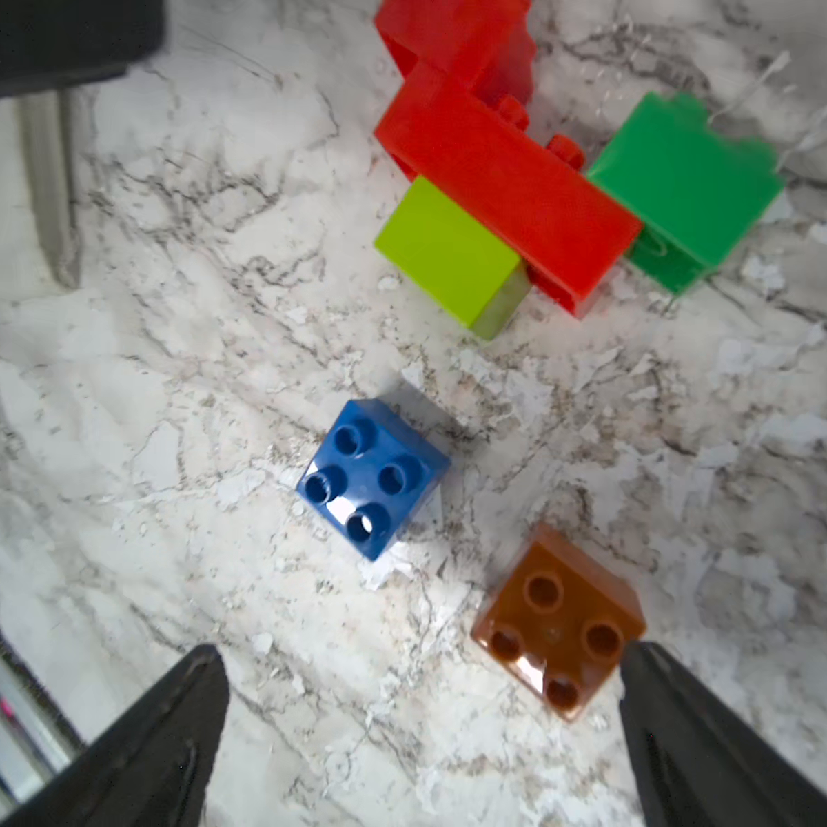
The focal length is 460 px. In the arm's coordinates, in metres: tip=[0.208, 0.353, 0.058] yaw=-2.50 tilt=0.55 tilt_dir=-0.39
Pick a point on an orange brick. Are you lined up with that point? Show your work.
Orange brick: at (558, 621)
Where the gripper would land: (463, 589)
Offset right in the image ≈ 0.027 m
Offset up in the image ≈ 0.003 m
Image right, in the arm's axes = (cos(yaw), sin(yaw)) = (cos(-2.50), sin(-2.50)) = (-0.801, -0.598)
Image up, in the arm's axes = (-sin(yaw), cos(yaw)) = (0.598, -0.801)
Move = offset right * image right + offset up * image up = 0.027 * (-0.801, -0.598) + 0.003 * (0.598, -0.801) = (-0.020, -0.019) m
Target = tip + move = (0.208, 0.353) + (-0.020, -0.019) = (0.188, 0.334) m
Distance to move = sqrt((-0.020)^2 + (-0.019)^2) = 0.028 m
Lined up (within 0.02 m)? 0.028 >= 0.02, so no
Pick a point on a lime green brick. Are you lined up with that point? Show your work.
Lime green brick: at (434, 242)
Where the gripper would land: (463, 589)
Offset right in the image ≈ -0.001 m
Offset up in the image ≈ 0.088 m
Image right, in the arm's axes = (cos(yaw), sin(yaw)) = (cos(-2.50), sin(-2.50)) = (-0.801, -0.598)
Image up, in the arm's axes = (-sin(yaw), cos(yaw)) = (0.598, -0.801)
Move = offset right * image right + offset up * image up = -0.001 * (-0.801, -0.598) + 0.088 * (0.598, -0.801) = (0.053, -0.070) m
Target = tip + move = (0.208, 0.353) + (0.053, -0.070) = (0.261, 0.283) m
Distance to move = sqrt(0.053^2 + (-0.070)^2) = 0.088 m
Lined up (within 0.02 m)? 0.088 >= 0.02, so no
